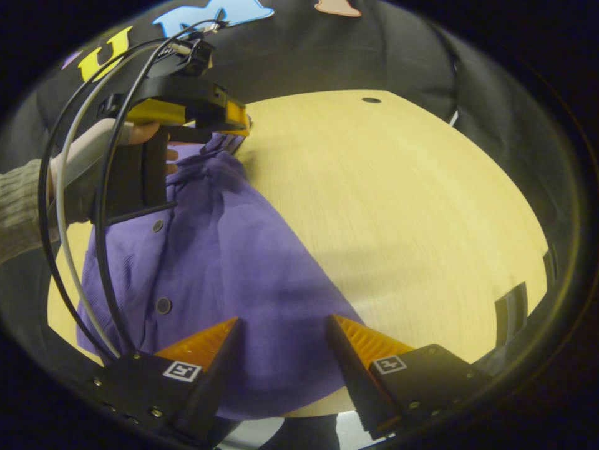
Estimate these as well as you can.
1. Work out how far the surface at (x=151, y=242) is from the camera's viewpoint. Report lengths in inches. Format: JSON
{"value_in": 8.2}
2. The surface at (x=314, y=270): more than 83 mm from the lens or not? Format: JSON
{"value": true}
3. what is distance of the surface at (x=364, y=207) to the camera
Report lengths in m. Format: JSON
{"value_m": 0.220}
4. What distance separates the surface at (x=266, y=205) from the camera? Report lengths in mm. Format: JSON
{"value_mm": 220}
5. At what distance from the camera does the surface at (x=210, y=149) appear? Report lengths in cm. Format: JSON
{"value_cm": 27.7}
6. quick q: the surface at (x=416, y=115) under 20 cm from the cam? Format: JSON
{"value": false}
